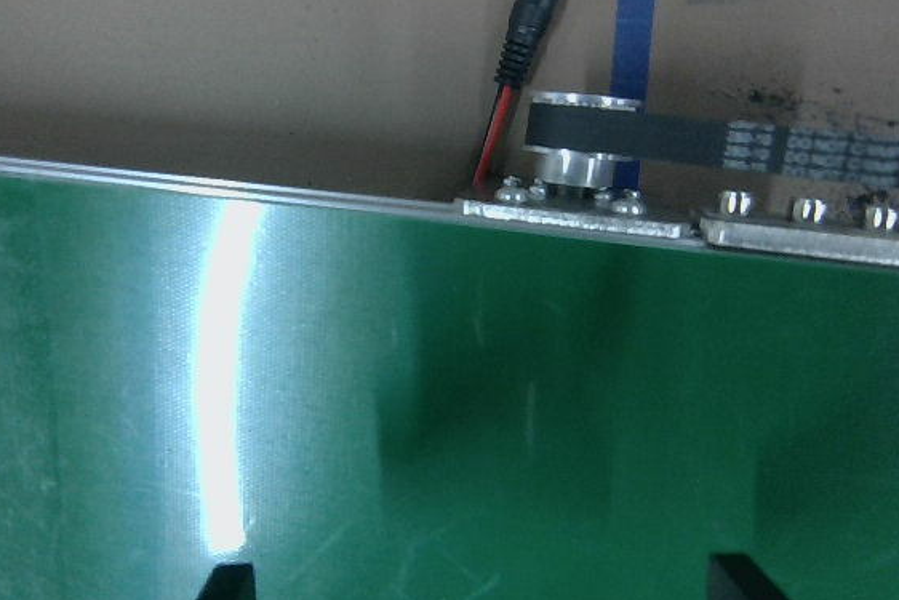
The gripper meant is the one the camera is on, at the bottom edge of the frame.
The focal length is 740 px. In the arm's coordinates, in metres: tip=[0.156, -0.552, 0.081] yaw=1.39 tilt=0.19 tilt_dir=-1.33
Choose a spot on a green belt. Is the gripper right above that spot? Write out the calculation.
Green belt: pixel (387, 447)
Going straight down, the gripper lands at: (482, 545)
Gap right in the picture ≈ -0.022 m
Gap up in the picture ≈ 0.024 m
Picture right, in the arm's axes = (cos(yaw), sin(yaw)) = (cos(1.39), sin(1.39)) = (0.180, 0.984)
Picture up, in the arm's axes = (-sin(yaw), cos(yaw)) = (-0.984, 0.180)
Move = gap right × picture right + gap up × picture up = -0.022 × (0.180, 0.984) + 0.024 × (-0.984, 0.180) = (-0.028, -0.017) m
New position = tip + move = (0.156, -0.552) + (-0.028, -0.017) = (0.128, -0.569) m
Length of the move = √((-0.028)² + (-0.017)²) = 0.033 m
Lined up (within 0.02 m)? 0.033 ≥ 0.02, so no
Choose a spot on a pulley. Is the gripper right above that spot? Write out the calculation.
Pulley: pixel (586, 160)
Going straight down, the gripper lands at: (482, 545)
Gap right in the picture ≈ 0.022 m
Gap up in the picture ≈ 0.088 m
Picture right, in the arm's axes = (cos(yaw), sin(yaw)) = (cos(1.39), sin(1.39)) = (0.180, 0.984)
Picture up, in the arm's axes = (-sin(yaw), cos(yaw)) = (-0.984, 0.180)
Move = gap right × picture right + gap up × picture up = 0.022 × (0.180, 0.984) + 0.088 × (-0.984, 0.180) = (-0.083, 0.037) m
New position = tip + move = (0.156, -0.552) + (-0.083, 0.037) = (0.073, -0.515) m
Length of the move = √((-0.083)² + 0.037²) = 0.091 m
Lined up (within 0.02 m)? 0.091 ≥ 0.02, so no
